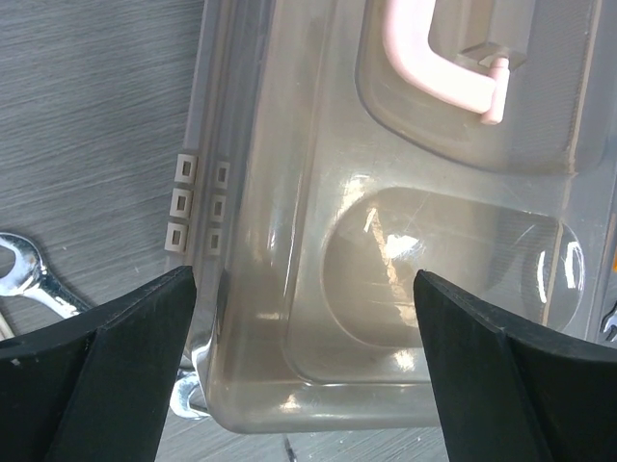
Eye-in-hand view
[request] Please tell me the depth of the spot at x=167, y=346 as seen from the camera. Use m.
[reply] 0.119
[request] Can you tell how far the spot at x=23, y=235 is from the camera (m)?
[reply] 0.285
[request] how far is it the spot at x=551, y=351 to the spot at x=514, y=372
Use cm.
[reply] 1.2
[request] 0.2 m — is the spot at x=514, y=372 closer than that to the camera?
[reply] yep
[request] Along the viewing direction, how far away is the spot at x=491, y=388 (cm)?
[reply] 8.7
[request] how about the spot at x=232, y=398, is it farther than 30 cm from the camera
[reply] nope
